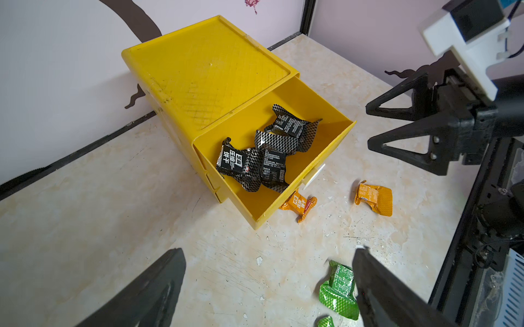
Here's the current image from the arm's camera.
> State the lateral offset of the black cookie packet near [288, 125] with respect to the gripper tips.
3.9 cm to the right
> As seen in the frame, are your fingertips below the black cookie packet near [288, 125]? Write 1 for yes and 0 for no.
1
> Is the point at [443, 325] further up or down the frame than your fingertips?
down
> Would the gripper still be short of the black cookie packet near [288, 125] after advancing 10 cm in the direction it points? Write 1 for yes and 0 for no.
1
